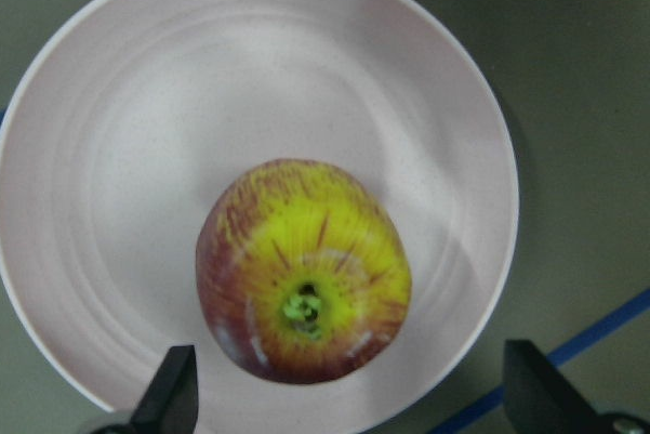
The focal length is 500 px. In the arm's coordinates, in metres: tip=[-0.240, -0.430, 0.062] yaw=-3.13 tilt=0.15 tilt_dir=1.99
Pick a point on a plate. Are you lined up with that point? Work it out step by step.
Plate: at (221, 63)
Where the gripper would land: (345, 355)
Offset right in the picture ~ -0.041 m
Offset up in the picture ~ 0.090 m
Picture right, in the arm's axes = (cos(yaw), sin(yaw)) = (cos(-3.13), sin(-3.13)) = (-1.000, -0.012)
Picture up, in the arm's axes = (-sin(yaw), cos(yaw)) = (0.012, -1.000)
Move = offset right * picture right + offset up * picture up = -0.041 * (-1.000, -0.012) + 0.090 * (0.012, -1.000) = (0.042, -0.090) m
Goal = tip + move = (-0.240, -0.430) + (0.042, -0.090) = (-0.198, -0.520) m
Length of the move = sqrt(0.042**2 + (-0.090)**2) = 0.099 m
Lined up (within 0.02 m)? 0.099 >= 0.02, so no
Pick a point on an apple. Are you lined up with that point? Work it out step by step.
Apple: at (305, 281)
Where the gripper would land: (345, 355)
Offset right in the picture ~ -0.013 m
Offset up in the picture ~ 0.026 m
Picture right, in the arm's axes = (cos(yaw), sin(yaw)) = (cos(-3.13), sin(-3.13)) = (-1.000, -0.012)
Picture up, in the arm's axes = (-sin(yaw), cos(yaw)) = (0.012, -1.000)
Move = offset right * picture right + offset up * picture up = -0.013 * (-1.000, -0.012) + 0.026 * (0.012, -1.000) = (0.013, -0.026) m
Goal = tip + move = (-0.240, -0.430) + (0.013, -0.026) = (-0.227, -0.456) m
Length of the move = sqrt(0.013**2 + (-0.026)**2) = 0.029 m
Lined up (within 0.02 m)? 0.029 >= 0.02, so no
